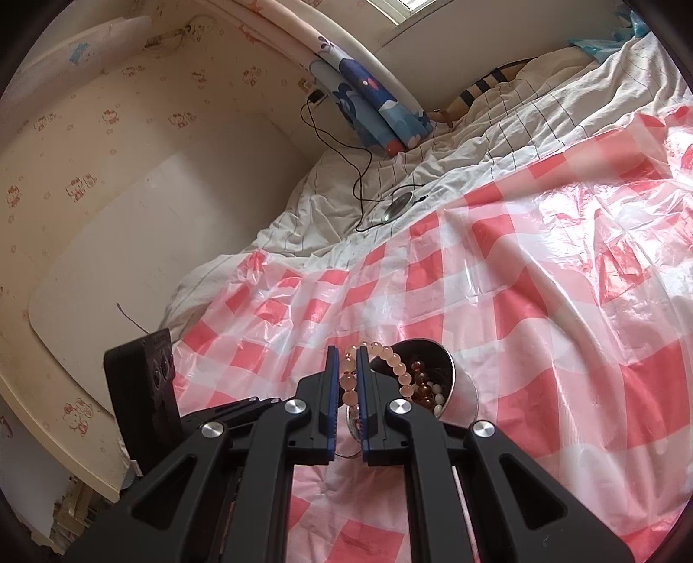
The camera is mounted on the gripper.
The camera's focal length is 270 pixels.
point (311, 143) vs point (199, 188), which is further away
point (311, 143)
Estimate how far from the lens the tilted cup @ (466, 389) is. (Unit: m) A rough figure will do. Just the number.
0.17
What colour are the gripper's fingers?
Black, or very dark grey
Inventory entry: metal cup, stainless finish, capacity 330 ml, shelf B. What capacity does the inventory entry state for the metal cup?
330 ml
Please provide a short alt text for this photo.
A robotic gripper holds a string of beads in front of a metal cup on a bed covered with a checked plastic sheet.
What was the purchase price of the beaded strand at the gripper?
The price of the beaded strand cannot be determined from the photo.
